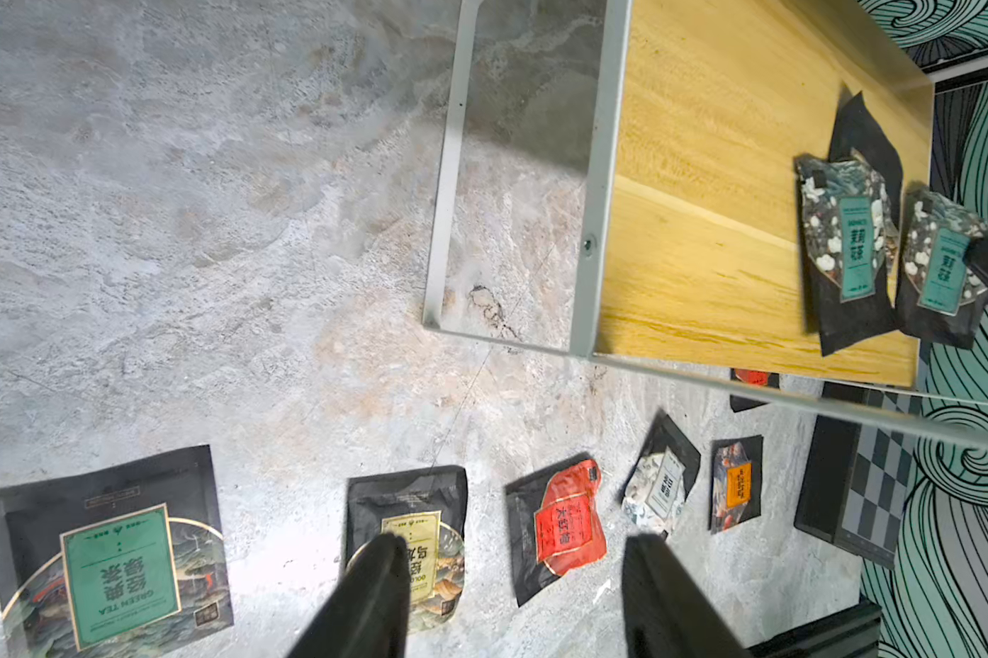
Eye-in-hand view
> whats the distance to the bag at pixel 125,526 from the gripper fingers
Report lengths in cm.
22.8
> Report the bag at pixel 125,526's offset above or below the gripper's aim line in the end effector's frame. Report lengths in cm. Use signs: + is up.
-10.5
